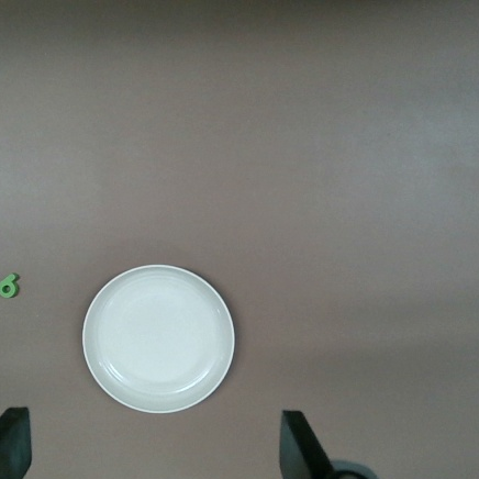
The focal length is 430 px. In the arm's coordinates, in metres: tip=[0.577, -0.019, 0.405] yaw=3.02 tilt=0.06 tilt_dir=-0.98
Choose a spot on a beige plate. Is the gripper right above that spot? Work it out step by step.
Beige plate: pixel (158, 340)
Going straight down, the gripper lands at: (188, 289)
Gap right in the image ≈ -0.042 m
Gap up in the image ≈ -0.069 m
Image right, in the arm's axes = (cos(yaw), sin(yaw)) = (cos(3.02), sin(3.02)) = (-0.993, 0.121)
Image up, in the arm's axes = (-sin(yaw), cos(yaw)) = (-0.121, -0.993)
Move = gap right * image right + gap up * image up = -0.042 * (-0.993, 0.121) + (-0.069) * (-0.121, -0.993) = (0.050, 0.063) m
New position = tip + move = (0.577, -0.019) + (0.050, 0.063) = (0.627, 0.044) m
Length of the move = sqrt(0.050^2 + 0.063^2) = 0.080 m
Lined up (within 0.02 m)? 0.080 >= 0.02, so no
